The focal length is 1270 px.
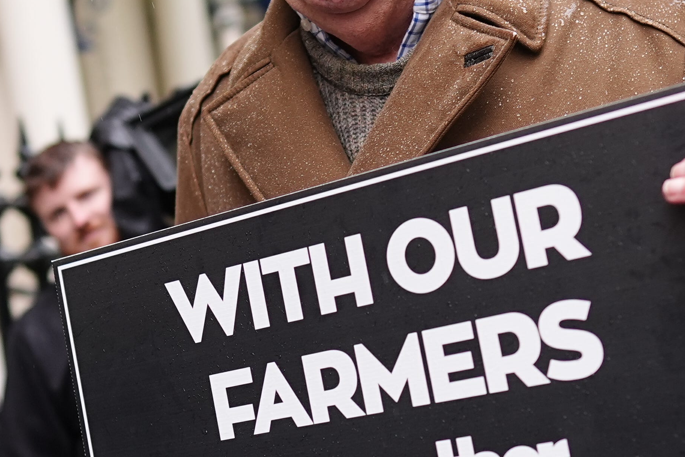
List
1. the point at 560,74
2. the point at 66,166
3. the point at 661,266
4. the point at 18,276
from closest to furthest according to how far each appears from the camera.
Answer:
the point at 661,266 → the point at 560,74 → the point at 66,166 → the point at 18,276

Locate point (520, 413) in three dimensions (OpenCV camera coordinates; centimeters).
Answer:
(22, 23, 157)

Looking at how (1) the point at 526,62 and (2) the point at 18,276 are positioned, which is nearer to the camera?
(1) the point at 526,62

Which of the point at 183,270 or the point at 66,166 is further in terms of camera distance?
the point at 66,166

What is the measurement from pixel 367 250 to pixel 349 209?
58 mm

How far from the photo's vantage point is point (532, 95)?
1.74m

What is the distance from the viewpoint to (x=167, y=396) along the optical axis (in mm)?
1822

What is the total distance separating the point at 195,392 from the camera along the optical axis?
1793 millimetres

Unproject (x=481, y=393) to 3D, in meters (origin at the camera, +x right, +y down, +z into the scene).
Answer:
(0.17, 0.20, 1.59)

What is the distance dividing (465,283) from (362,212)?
17 cm

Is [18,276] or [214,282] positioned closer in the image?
[214,282]

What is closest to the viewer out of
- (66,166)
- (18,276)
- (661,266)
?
(661,266)

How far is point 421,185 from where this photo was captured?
1599 millimetres

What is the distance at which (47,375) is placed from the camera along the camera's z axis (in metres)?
3.80

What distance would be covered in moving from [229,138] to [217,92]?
0.11m

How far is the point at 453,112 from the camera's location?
172 cm

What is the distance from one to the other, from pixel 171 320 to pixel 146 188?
6.79 feet

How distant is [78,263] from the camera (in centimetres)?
189

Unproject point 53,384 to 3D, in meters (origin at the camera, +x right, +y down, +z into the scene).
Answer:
(-0.86, 0.46, 3.80)

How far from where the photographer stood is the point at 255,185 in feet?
6.25

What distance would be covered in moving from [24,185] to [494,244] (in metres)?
2.92

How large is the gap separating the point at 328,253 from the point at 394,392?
0.20m

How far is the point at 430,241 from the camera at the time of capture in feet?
5.28
